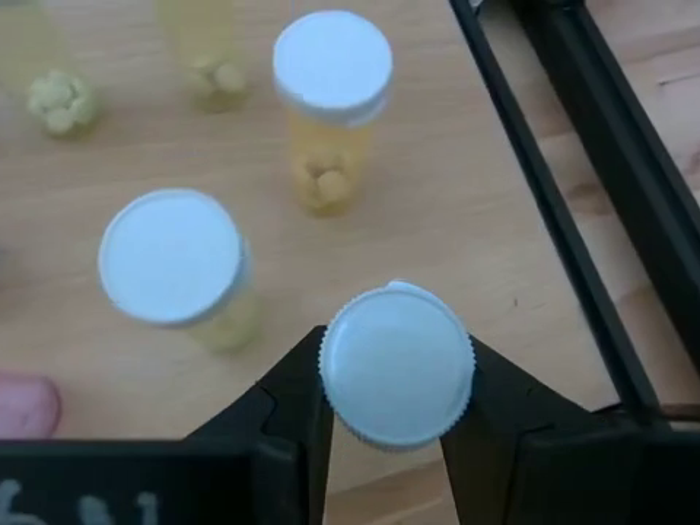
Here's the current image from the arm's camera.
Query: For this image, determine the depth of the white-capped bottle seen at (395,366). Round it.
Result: The depth is 8 cm.
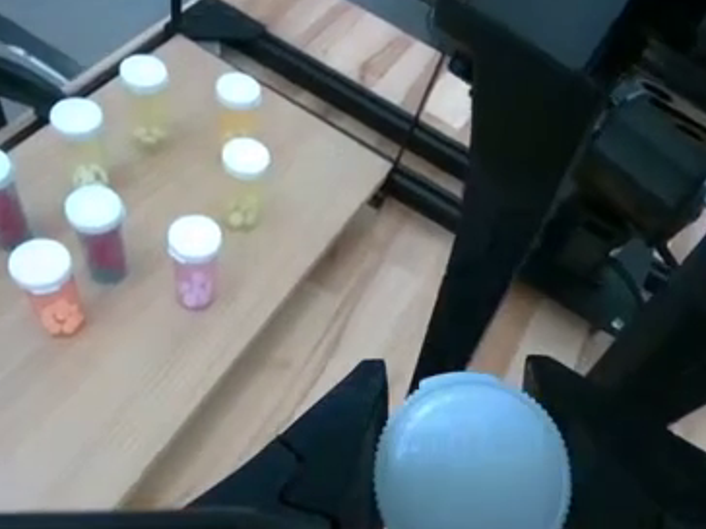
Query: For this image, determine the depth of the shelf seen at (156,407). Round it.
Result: The depth is 34 cm.
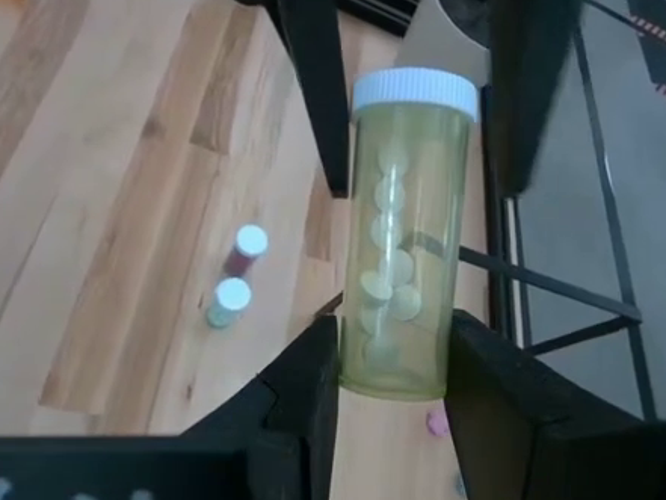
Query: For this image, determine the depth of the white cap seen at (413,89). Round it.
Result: The depth is 9 cm.
